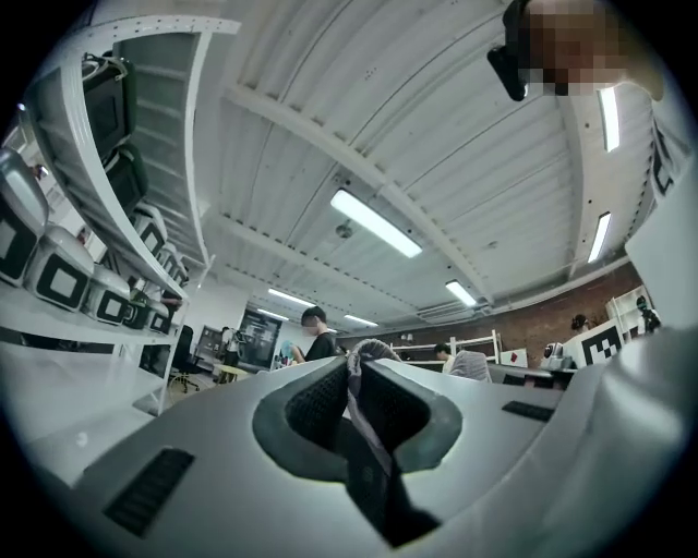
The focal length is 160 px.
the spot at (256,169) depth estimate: 1.56 m
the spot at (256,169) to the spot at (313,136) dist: 0.92 m
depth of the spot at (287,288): 4.33 m
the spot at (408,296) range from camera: 3.94 m
